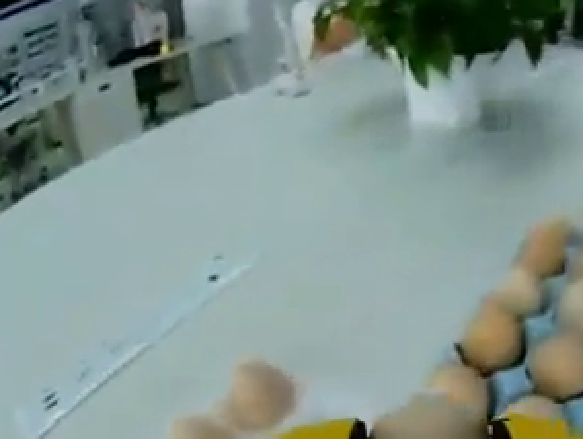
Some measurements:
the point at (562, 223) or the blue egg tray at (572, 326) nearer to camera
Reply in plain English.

Between the point at (562, 223) and the blue egg tray at (572, 326), the lens is nearest to the blue egg tray at (572, 326).

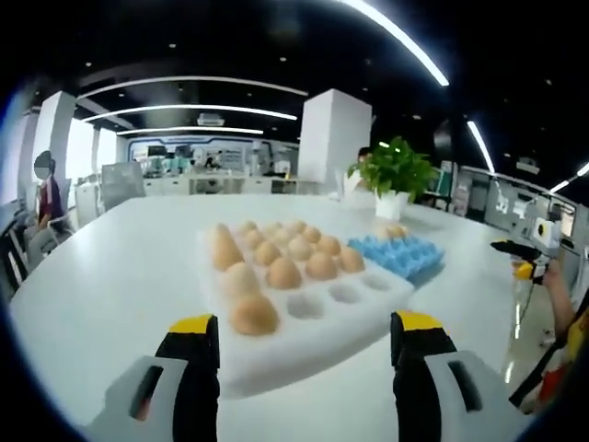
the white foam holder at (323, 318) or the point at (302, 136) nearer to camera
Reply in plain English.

Between the white foam holder at (323, 318) and the point at (302, 136), the lens is nearest to the white foam holder at (323, 318).

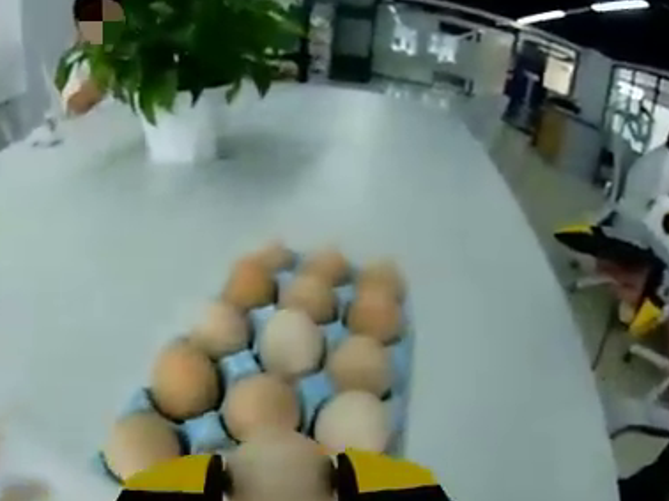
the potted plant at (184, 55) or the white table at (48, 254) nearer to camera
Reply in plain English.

Between the potted plant at (184, 55) and the white table at (48, 254), the lens is nearest to the white table.

